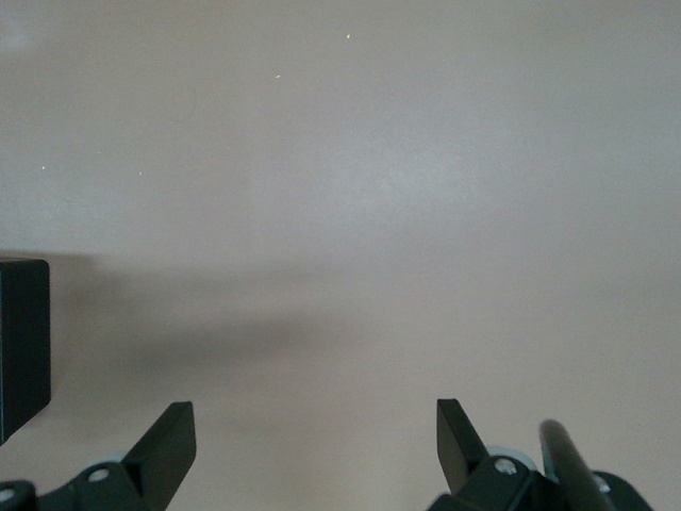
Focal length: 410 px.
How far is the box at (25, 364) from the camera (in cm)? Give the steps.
Physical size ≈ 21.6 cm
Edge pixels: (25, 260), (25, 423)
Apparent size = 423 - 260 = 163 px
Distance = focal length · physical size / apparent size = 410 · 21.6 / 163 = 54.3 cm
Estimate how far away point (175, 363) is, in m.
0.616
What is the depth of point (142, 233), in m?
0.597
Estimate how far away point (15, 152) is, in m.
0.582
